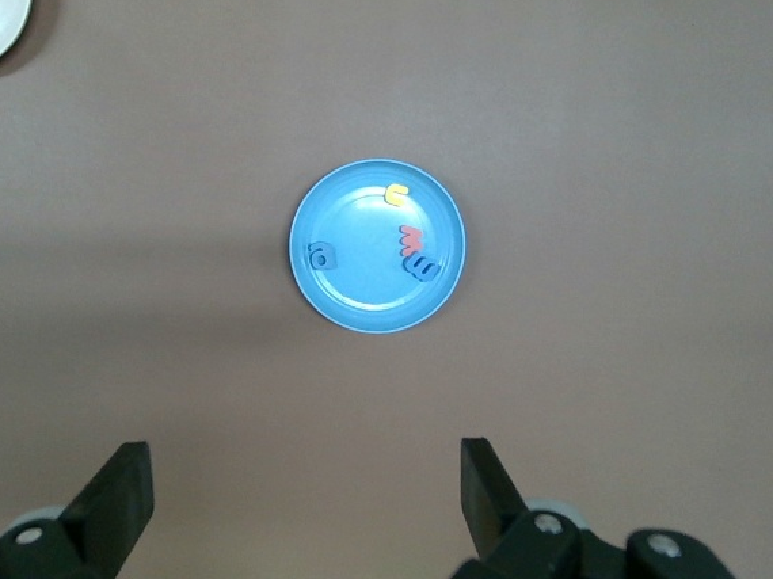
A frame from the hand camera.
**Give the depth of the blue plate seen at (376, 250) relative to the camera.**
609 mm

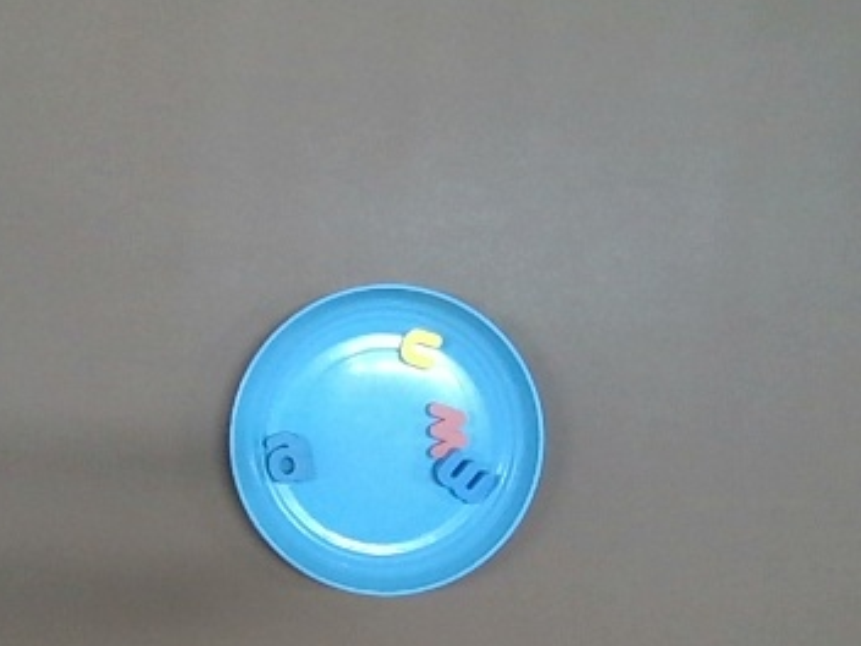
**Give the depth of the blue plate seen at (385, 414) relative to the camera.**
613 mm

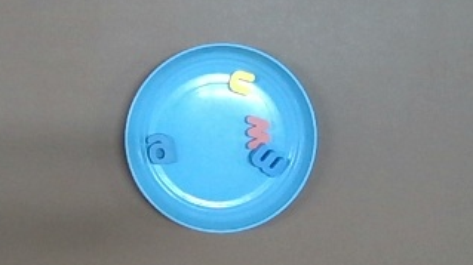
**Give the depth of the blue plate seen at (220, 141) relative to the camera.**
611 mm

